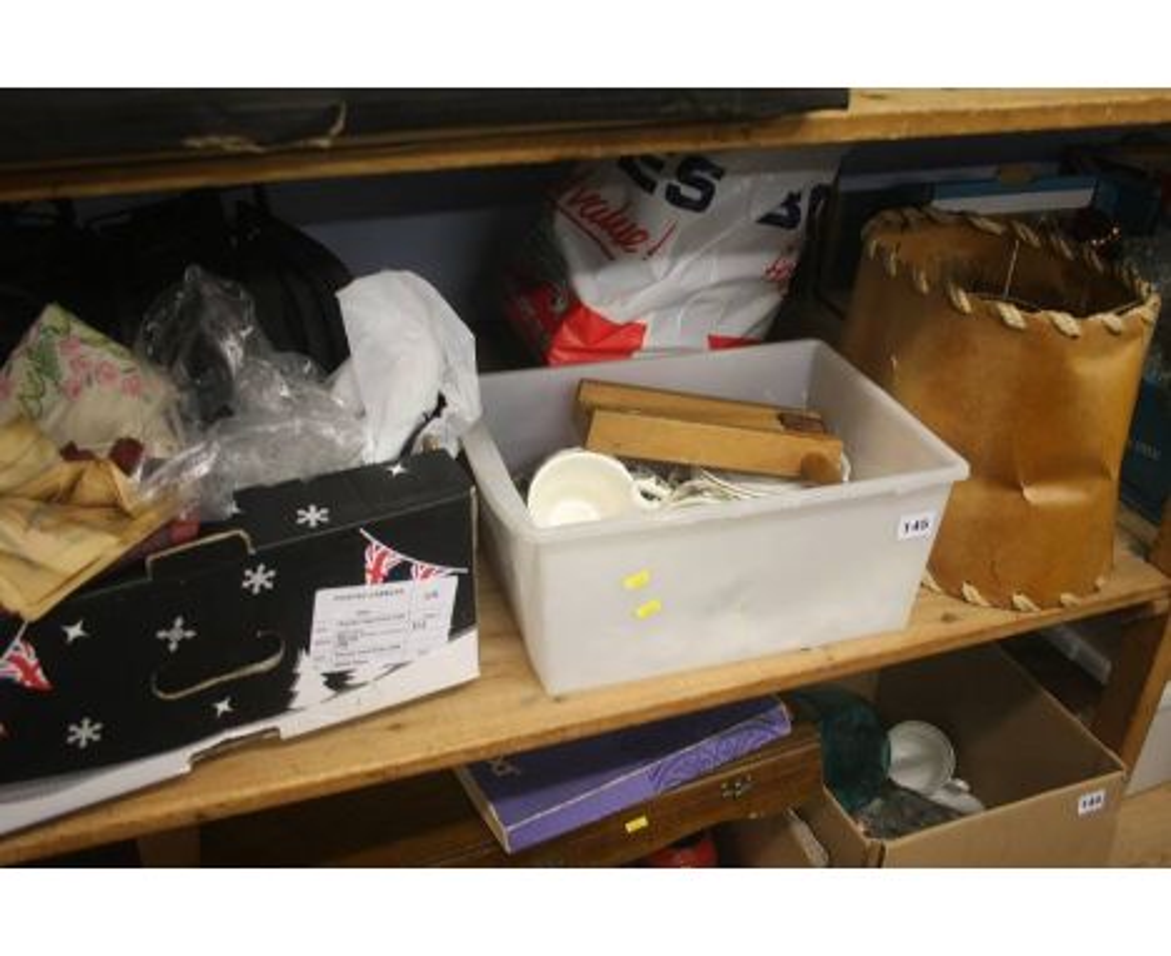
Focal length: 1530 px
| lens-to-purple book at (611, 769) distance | 139 centimetres |
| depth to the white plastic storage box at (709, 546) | 123 centimetres |
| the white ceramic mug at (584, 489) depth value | 134 centimetres |
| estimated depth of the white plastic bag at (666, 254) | 140 centimetres |
